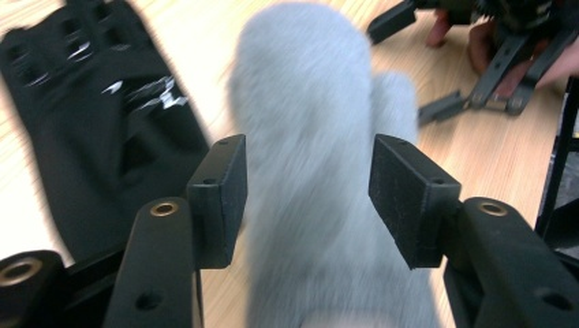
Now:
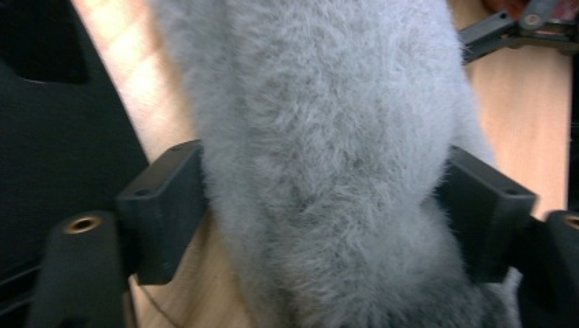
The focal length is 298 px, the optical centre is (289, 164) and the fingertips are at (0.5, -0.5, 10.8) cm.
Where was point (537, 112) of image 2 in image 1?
[515, 154]
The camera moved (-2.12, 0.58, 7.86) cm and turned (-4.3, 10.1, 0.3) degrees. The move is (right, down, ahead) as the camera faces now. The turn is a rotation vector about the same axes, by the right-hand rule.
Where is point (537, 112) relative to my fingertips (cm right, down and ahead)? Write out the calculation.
In image 1: (515, 154)
Lens distortion: small
Corrected for the turn = (515, 154) rotated by (4.3, -10.1, -0.3) degrees = (442, 133)
Parallax in x = 442 - 537 = -95 px
Pixels from centre = 442 - 289 = 153 px
Depth = (focal length * move right - pixels from centre * move ahead) / parallax = (298 * (-2.12) - 153 * 7.86) / (-95) = (-631.76 - 1202.58) / (-95) = -1834.34 / (-95) = 19.3 cm
Right of the camera ≈ 16.3 cm
Down from the camera ≈ -3.4 cm
Offset = (right, down, depth) - fingertips = (16.3, -3.4, 19.3) - (0.5, -0.5, 10.8) = (15.8, -2.9, 8.5) cm
Would closing now pinch that exact spot? no
